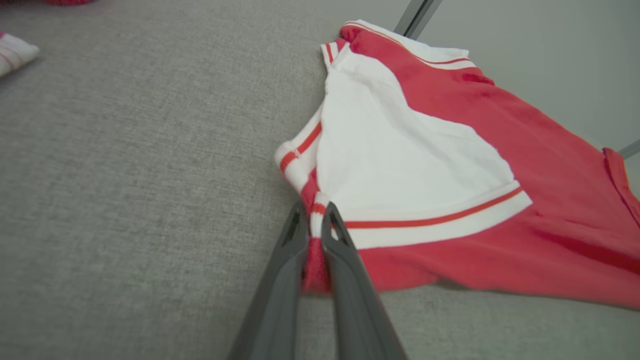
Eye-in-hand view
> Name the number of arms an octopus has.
Eight arms.
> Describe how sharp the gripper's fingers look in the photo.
Somewhat blurry.
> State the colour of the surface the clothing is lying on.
The surface is grey.
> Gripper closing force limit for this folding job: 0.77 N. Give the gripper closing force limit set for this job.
0.77 N
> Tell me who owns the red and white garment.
Can't tell from the photo.
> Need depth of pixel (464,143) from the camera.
0.181 metres
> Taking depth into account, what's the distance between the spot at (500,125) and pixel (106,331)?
0.295 metres
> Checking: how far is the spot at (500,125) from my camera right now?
0.220 metres
